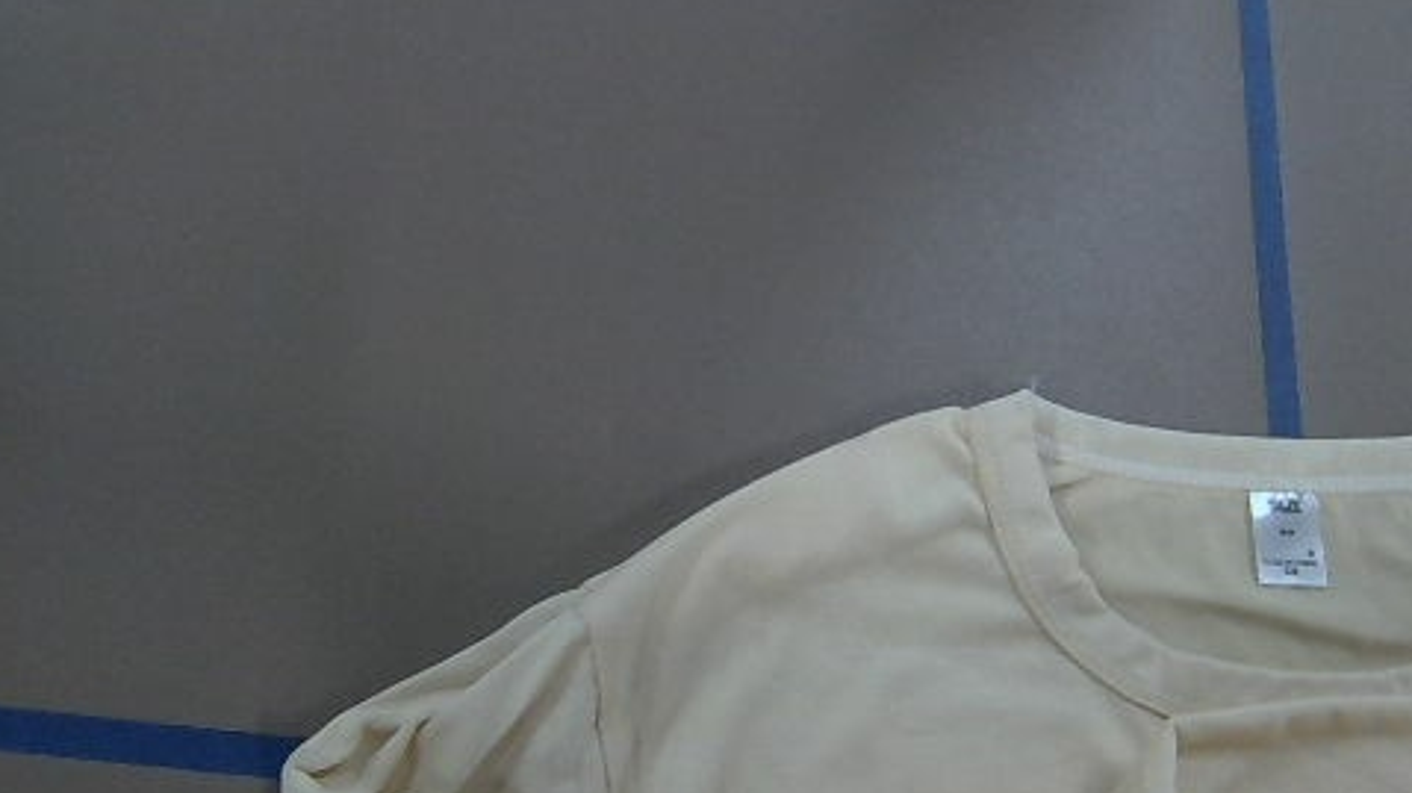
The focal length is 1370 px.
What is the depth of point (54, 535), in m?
0.301
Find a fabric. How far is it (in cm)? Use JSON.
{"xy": [941, 770], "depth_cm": 31.1}
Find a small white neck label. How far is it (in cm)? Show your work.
Position in the image: (1289, 532)
Edges: (1284, 489), (1293, 586)
Apparent span = sqrt((1293 - 1284)^2 + (586 - 489)^2) = 97 px
Physical span: about 2.5 cm
Distance from the camera = focal length * physical span / apparent span = 1370 * 2.5 / 97 = 35.3 cm
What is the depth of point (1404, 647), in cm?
33.9
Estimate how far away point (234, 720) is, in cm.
29.3
